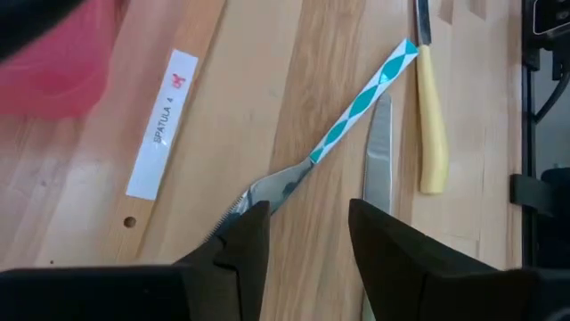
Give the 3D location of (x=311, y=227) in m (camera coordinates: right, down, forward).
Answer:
(0.014, 0.037, 0.167)

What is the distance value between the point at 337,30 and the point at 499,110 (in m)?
0.177

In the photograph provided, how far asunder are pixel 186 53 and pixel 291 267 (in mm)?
128

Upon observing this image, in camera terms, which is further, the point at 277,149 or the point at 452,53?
the point at 452,53

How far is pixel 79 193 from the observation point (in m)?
0.124

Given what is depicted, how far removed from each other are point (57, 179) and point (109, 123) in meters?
0.032

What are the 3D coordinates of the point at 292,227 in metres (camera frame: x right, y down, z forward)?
(0.003, 0.036, 0.162)

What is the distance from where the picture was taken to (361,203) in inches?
3.98

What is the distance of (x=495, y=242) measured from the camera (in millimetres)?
232

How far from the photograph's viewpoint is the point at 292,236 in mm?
161

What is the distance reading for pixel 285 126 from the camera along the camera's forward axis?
16.9 centimetres

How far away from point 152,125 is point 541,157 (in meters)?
0.335

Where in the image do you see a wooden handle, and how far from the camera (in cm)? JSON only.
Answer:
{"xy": [165, 125], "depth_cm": 14.2}

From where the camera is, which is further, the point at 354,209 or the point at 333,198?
the point at 333,198

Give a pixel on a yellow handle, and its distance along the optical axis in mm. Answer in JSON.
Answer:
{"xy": [431, 125], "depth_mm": 207}

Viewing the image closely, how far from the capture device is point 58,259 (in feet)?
0.386

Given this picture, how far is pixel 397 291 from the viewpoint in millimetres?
71

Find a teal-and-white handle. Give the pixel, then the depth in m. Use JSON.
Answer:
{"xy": [365, 94], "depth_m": 0.187}

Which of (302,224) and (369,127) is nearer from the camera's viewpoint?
(302,224)

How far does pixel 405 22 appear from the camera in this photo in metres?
0.225
